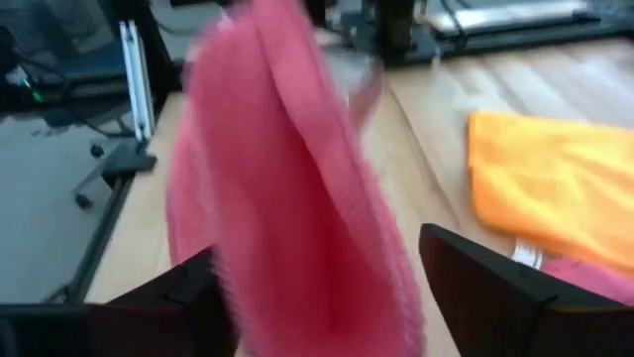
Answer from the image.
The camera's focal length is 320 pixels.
Checking: how far is the hanging towel at pixel (287,198) from my camera right now (metres)? Format: JSON
Answer:
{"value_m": 0.092}
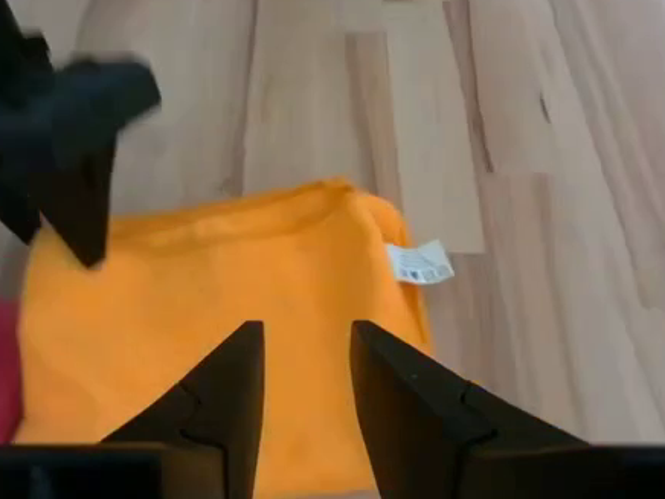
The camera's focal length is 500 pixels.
Checking: how far is the surface at (267,141) from my camera right now (metres)? Format: JSON
Answer:
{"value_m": 0.316}
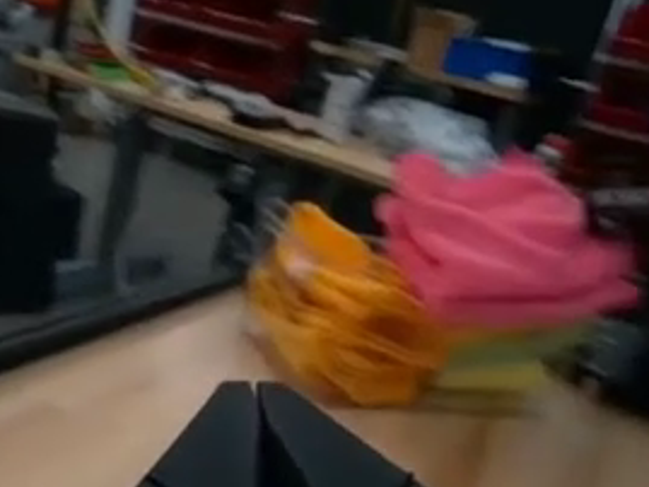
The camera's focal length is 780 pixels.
Checking: how far is the surface at (184,25) from my camera right now (metres)? Format: JSON
Answer:
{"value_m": 4.112}
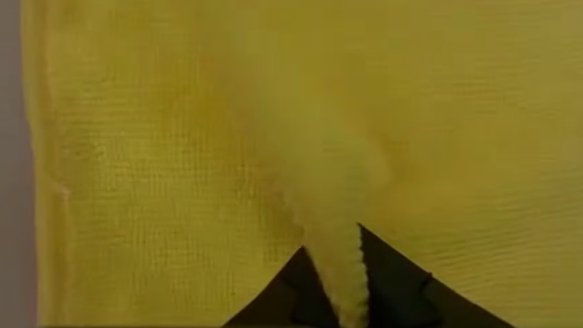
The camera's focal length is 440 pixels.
Checking: how far is the yellow cloth at pixel (335,269) from my camera right now (metres)? Format: JSON
Answer:
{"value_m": 0.080}
